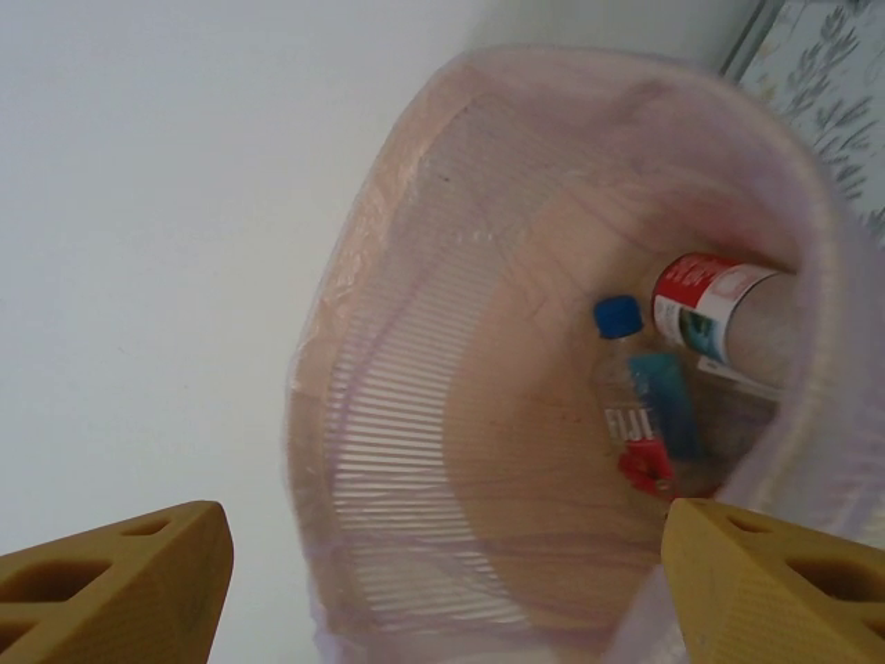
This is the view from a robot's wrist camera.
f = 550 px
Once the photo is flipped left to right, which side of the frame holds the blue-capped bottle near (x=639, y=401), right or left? Left
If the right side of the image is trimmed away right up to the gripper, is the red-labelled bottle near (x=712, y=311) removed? Yes
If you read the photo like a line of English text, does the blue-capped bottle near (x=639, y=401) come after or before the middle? After
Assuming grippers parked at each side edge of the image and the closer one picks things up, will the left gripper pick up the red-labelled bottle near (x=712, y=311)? No
